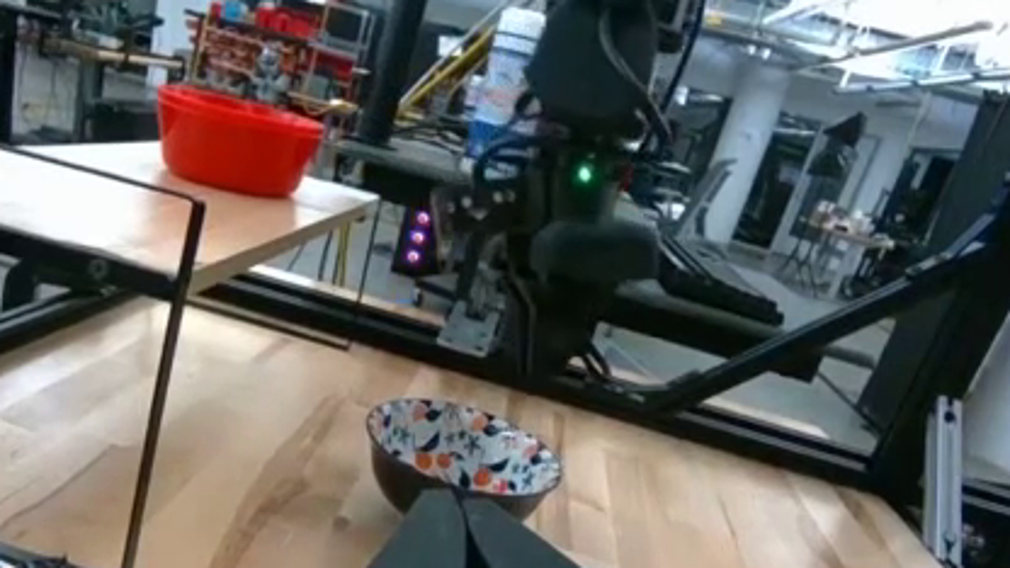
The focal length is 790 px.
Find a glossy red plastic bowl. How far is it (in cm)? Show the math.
Pixel: (236, 144)
Opposite edges: (162, 126), (306, 162)
Size in the image = √((306 − 162)² + (162 − 126)²) = 148 px
Actual size ≈ 13.1 cm
Distance = focal length × actual size ÷ size in the image = 790 × 13.1 ÷ 148 = 69.9 cm
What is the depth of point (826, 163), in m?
4.397
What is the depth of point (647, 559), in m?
0.657
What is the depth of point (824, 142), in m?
4.345
